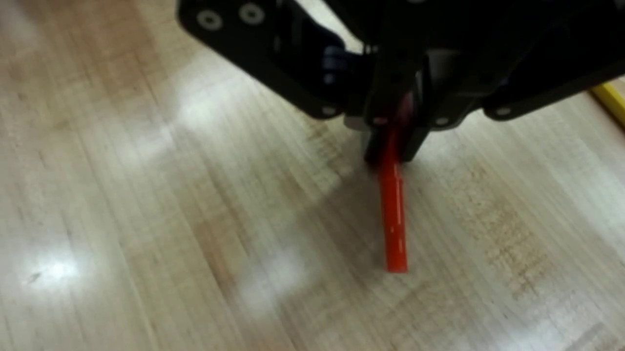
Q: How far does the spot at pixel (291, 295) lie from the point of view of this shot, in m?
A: approximately 0.138 meters
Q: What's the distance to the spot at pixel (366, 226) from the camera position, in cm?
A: approximately 14.5 centimeters
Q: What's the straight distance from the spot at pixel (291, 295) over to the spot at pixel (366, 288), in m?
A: approximately 0.029 meters
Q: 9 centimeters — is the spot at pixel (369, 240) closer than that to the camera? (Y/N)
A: N
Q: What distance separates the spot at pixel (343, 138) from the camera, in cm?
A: approximately 15.7 centimeters
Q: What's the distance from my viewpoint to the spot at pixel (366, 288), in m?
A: approximately 0.138 meters
